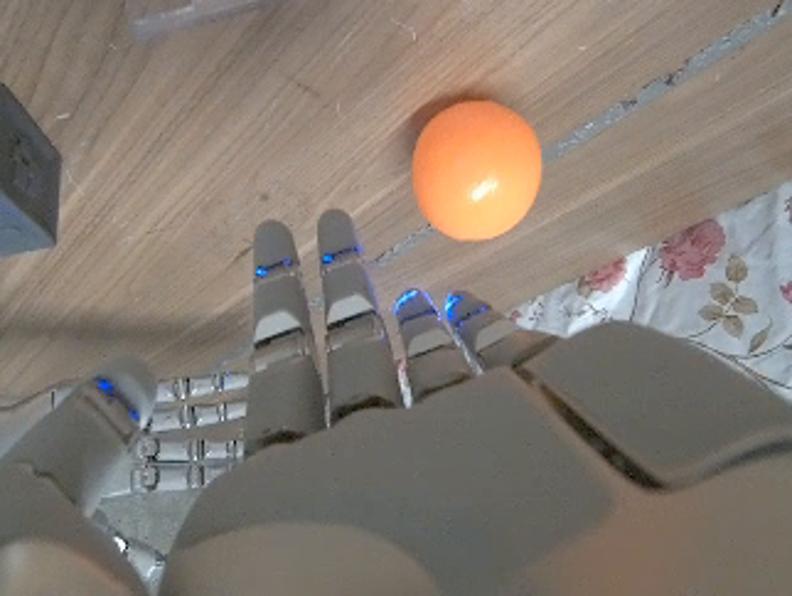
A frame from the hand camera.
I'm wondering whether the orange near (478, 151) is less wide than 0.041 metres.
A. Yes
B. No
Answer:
B. No
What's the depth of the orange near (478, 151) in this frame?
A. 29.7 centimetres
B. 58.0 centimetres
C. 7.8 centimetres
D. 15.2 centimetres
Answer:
A. 29.7 centimetres
